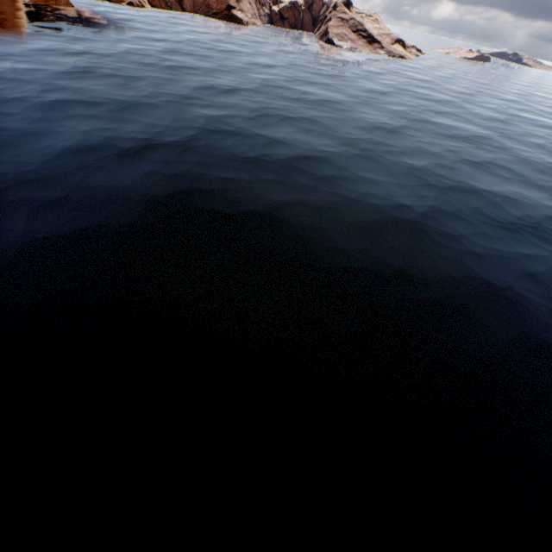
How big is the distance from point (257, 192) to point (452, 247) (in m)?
12.6

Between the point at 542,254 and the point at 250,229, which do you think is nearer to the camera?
the point at 250,229

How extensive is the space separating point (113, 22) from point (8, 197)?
206 feet

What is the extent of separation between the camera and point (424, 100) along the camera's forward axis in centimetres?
4744

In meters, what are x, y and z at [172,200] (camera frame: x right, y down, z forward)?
(-5.89, -4.31, 15.77)

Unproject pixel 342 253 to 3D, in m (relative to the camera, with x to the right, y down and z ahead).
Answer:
(3.60, -1.23, 14.85)

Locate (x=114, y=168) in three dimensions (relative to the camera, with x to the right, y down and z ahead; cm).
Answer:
(-1009, -670, 1722)

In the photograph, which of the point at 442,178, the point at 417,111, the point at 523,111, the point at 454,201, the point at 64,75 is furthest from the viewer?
the point at 523,111

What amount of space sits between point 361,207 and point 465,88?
236 ft

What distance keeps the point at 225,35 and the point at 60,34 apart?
37770 millimetres

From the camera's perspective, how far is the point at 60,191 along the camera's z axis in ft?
48.5

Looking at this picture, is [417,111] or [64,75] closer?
[64,75]

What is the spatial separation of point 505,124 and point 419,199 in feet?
129

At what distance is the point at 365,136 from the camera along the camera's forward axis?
2900 cm

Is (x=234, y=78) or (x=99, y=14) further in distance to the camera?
(x=99, y=14)

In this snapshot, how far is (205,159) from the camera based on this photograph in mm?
19984

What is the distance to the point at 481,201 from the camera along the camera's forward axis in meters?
22.2

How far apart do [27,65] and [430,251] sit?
4156cm

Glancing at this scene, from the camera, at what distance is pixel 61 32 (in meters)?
41.1

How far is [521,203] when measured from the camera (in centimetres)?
2309

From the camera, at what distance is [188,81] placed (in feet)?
109

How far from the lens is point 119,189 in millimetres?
15742

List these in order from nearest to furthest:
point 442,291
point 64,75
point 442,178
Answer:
1. point 442,291
2. point 442,178
3. point 64,75
